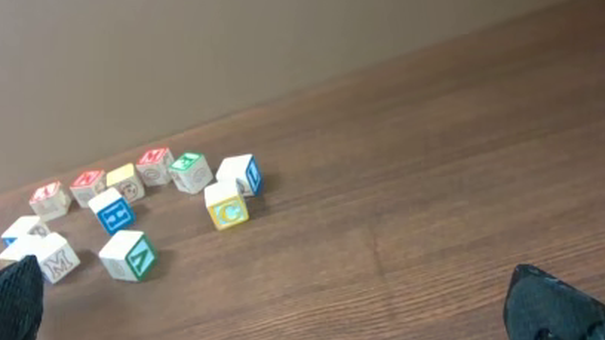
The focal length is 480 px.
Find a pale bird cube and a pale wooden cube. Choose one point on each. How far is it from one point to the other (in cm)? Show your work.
Pale bird cube: pixel (237, 170), depth ~ 45.2 cm
Pale wooden cube: pixel (192, 172), depth ~ 49.1 cm
Difference in the image plane ~ 5.0 cm
Depth difference = 49.1 - 45.2 = 3.9 cm
Total distance = sqrt(difference in the image plane**2 + depth difference**2) = sqrt(5.0**2 + 3.9**2) = 6.3 cm
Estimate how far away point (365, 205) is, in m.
0.394
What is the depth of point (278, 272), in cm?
35.9
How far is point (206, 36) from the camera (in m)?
0.599
